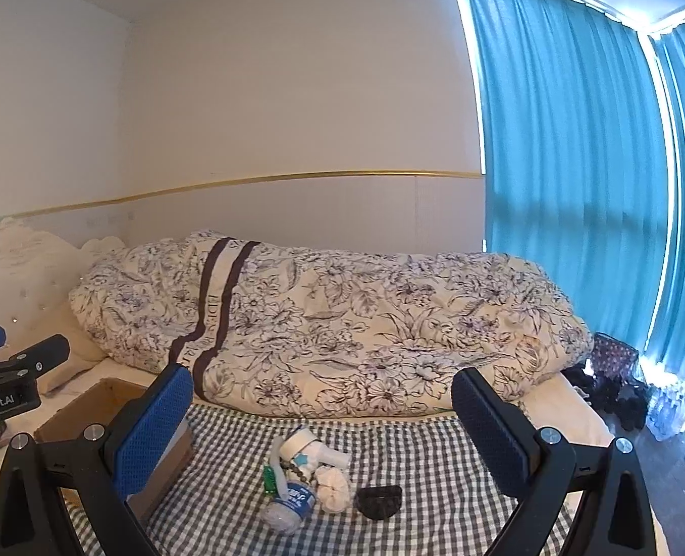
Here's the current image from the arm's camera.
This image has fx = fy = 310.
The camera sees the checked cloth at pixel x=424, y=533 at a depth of 34 centimeters.
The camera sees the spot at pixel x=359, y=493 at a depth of 41 centimeters.
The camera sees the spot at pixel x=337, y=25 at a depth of 114 centimeters.
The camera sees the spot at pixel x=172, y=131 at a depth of 137 centimeters.
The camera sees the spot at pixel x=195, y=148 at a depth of 138 centimeters.
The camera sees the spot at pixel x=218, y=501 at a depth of 41 centimeters.
